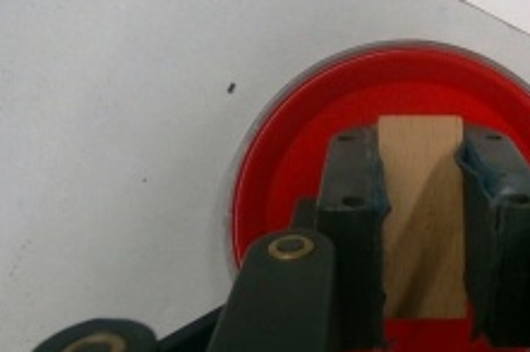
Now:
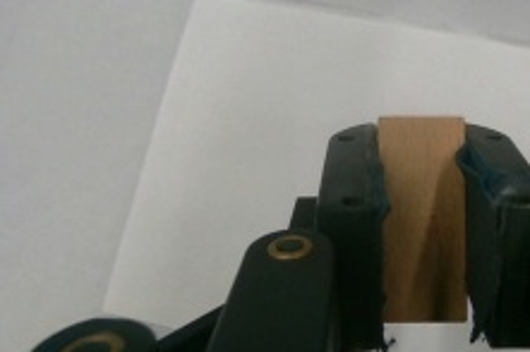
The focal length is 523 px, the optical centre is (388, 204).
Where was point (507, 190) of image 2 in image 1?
on the gripper
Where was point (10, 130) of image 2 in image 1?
out of view
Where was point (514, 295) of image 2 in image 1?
on the gripper
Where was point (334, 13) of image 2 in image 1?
out of view
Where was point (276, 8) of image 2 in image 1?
out of view
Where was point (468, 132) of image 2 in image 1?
on the gripper
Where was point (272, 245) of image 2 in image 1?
on the gripper
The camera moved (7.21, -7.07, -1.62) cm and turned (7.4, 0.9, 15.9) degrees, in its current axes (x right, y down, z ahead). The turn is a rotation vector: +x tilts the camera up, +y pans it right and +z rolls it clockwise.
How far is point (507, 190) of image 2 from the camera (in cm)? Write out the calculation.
Match in image 1: it moves with the camera, so can't triangulate
Depth ≈ 8.6 cm
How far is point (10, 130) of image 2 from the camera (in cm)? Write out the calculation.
Match in image 1: out of view, so can't triangulate
Depth ≈ 16.1 cm
